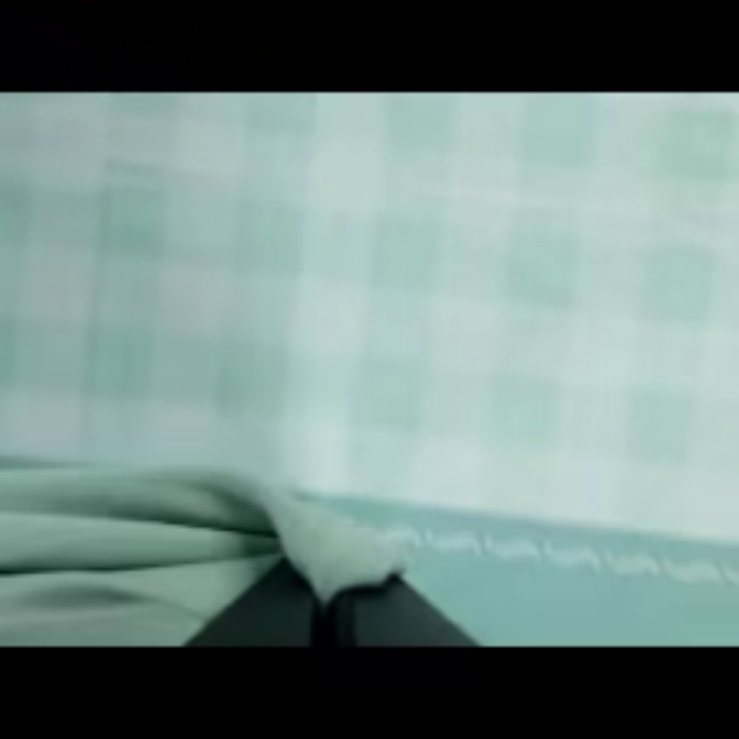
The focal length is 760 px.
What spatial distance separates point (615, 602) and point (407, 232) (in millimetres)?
249

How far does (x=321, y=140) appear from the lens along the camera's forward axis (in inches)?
17.21

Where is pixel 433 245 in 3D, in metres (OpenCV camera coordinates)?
(0.066, -0.096, 0.439)

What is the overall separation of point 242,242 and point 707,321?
0.902 feet

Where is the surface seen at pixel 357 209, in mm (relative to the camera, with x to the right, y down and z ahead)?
(22, -117, 438)

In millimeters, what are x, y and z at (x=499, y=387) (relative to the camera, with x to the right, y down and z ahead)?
(105, -14, 442)

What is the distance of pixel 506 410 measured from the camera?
0.442 meters

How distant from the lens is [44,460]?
441 millimetres

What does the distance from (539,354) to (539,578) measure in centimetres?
13.2

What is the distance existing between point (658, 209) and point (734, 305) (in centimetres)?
7.2

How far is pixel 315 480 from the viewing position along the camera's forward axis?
442 mm

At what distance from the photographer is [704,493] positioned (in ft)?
1.462

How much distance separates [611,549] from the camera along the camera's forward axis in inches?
17.55

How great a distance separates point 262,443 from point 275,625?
0.304 m

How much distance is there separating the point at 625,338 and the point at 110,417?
0.996 feet

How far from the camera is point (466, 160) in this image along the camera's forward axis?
1.438 ft

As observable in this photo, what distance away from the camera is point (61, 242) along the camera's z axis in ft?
1.430

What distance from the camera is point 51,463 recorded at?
44.1 cm
